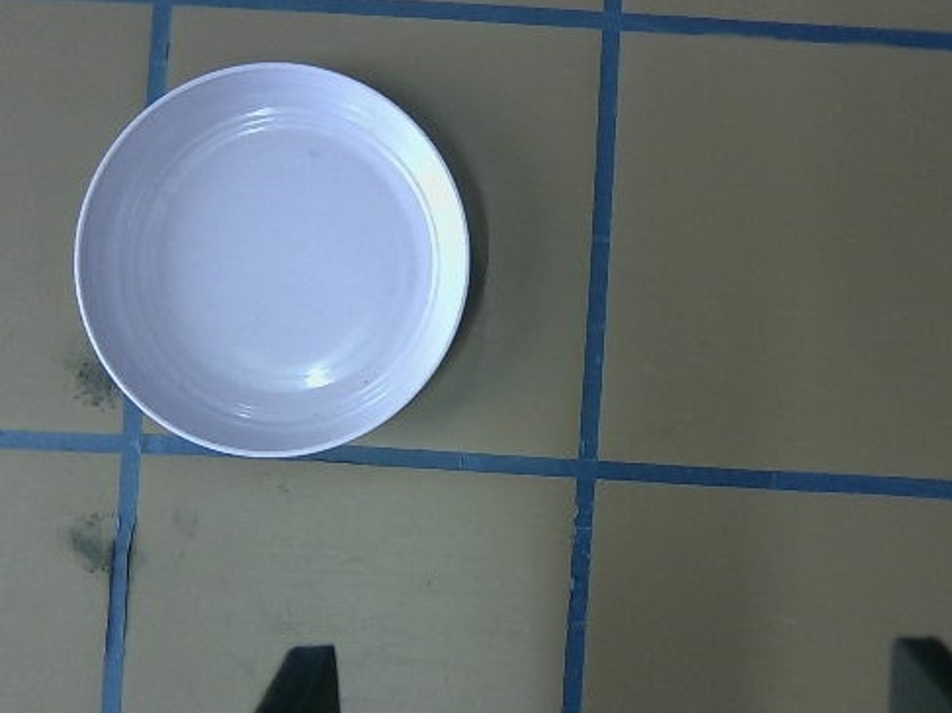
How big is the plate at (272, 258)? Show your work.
Physical size ≈ 19.7 cm
Edges: (271, 63), (271, 456)
Size in pixels = 456 − 63 = 393 px
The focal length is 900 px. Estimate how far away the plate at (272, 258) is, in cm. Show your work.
Distance = focal length × physical size / size in pixels = 900 × 19.7 / 393 = 45.1 cm
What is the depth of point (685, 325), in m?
0.475
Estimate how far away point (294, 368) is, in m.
0.472
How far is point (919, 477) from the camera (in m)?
0.473
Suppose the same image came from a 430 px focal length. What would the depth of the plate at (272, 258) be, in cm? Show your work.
Distance = focal length × physical size / size in pixels = 430 × 19.7 / 393 = 21.6 cm
